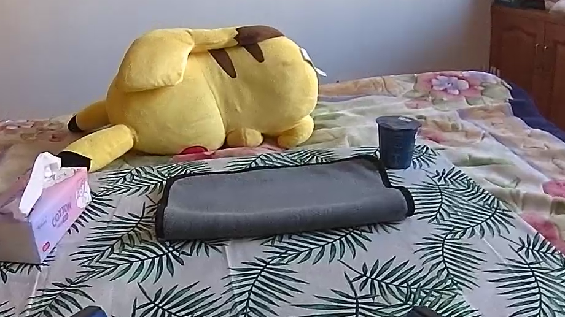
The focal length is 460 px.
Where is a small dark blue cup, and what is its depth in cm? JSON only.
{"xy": [397, 142], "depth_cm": 62.2}
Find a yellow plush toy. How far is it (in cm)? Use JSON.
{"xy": [213, 93], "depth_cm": 76.1}
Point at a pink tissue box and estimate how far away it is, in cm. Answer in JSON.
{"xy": [35, 219], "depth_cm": 43.2}
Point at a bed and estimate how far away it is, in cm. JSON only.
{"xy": [563, 160], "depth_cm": 69.2}
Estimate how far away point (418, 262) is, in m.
0.428
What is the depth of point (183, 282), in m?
0.414
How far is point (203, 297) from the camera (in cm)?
39.5
